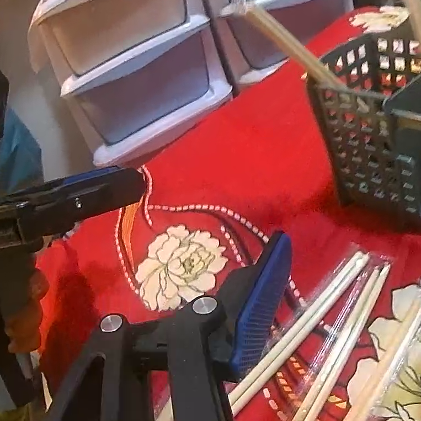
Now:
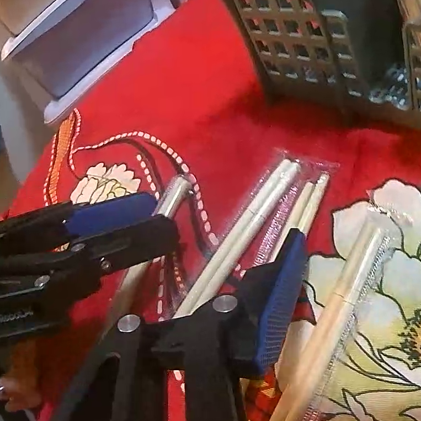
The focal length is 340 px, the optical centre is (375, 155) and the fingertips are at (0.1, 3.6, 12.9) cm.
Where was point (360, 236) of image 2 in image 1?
[411, 307]
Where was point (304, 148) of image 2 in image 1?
[371, 244]
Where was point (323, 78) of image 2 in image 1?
[388, 195]
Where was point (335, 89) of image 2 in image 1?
[397, 205]
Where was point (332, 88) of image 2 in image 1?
[394, 204]
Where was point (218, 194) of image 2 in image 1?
[304, 270]
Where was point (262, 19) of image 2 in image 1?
[349, 149]
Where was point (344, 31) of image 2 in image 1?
[411, 170]
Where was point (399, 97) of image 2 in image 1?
out of view
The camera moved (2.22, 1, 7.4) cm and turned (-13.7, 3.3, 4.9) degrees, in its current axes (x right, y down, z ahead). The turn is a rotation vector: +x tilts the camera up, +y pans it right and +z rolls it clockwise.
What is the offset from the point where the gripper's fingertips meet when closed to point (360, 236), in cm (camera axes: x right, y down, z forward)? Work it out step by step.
Match in image 1: (411, 307)
Lens distortion: too large to triangulate
Depth ≈ 13.5 cm
Right of the camera = (x − centre x) × depth / focal length = (360 − 375) × 13.5 / 340 = -0.6 cm
Down from the camera = (y − centre y) × depth / focal length = (236 − 155) × 13.5 / 340 = 3.2 cm
Offset = (right, down, depth) − fingertips = (-0.6, 3.2, 13.5) − (0.1, 3.6, 12.9) = (-0.7, -0.4, 0.6) cm
Between the fingers? maybe
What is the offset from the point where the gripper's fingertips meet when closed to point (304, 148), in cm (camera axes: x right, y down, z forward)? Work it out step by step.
Match in image 1: (371, 244)
Lens distortion: small
Corrected for the turn = (371, 244) rotated by (13.7, -3.3, -4.9) degrees = (356, 162)
Shift in x = 356 − 304 = 52 px
Pixels from centre = 356 − 375 = -19 px
Depth = (focal length × move right − pixels from centre × move ahead) / shift = (340 × 2.22 − (-19) × 7.4) / 52 = (754.8 − (-140.6)) / 52 = 895.4 / 52 = 17.2 cm
Right of the camera = (x − centre x) × depth / focal length = (304 − 375) × 17.2 / 340 = -3.6 cm
Down from the camera = (y − centre y) × depth / focal length = (148 − 155) × 17.2 / 340 = -0.4 cm
Offset = (right, down, depth) − fingertips = (-3.6, -0.4, 17.2) − (0.1, 3.6, 12.9) = (-3.7, -4.0, 4.3) cm
Between the fingers? no
